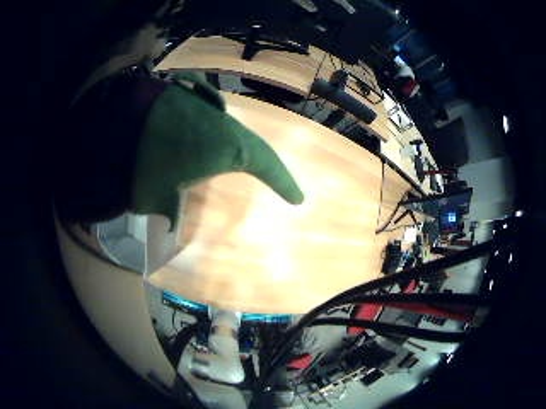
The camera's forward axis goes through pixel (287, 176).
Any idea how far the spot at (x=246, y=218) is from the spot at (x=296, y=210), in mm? The estimated distance from the spot at (x=296, y=210) to the spot at (x=246, y=218) is 156 mm.
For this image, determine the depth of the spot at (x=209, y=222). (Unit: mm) The spot at (x=209, y=222) has a depth from the camera of 326 mm.
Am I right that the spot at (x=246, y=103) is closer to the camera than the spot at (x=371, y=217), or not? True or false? true
